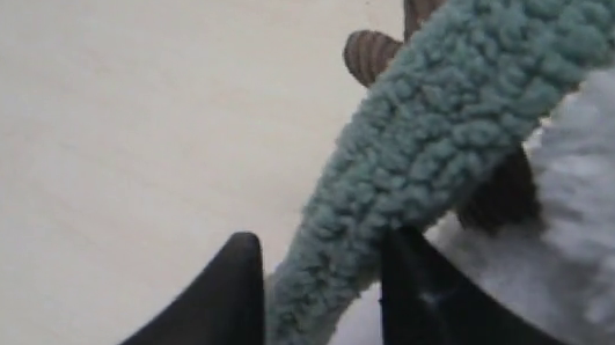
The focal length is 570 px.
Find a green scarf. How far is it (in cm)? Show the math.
Position in the image: (452, 102)
Edges: (392, 63), (498, 164)
Size in the image = √((498 - 392)² + (164 - 63)²) = 146 px
True size ≈ 2.4 cm
Distance from the camera = focal length · true size / size in the image = 570 · 2.4 / 146 = 9.4 cm
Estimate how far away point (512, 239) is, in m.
0.119
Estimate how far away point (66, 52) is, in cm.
33.7
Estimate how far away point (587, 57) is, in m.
0.082
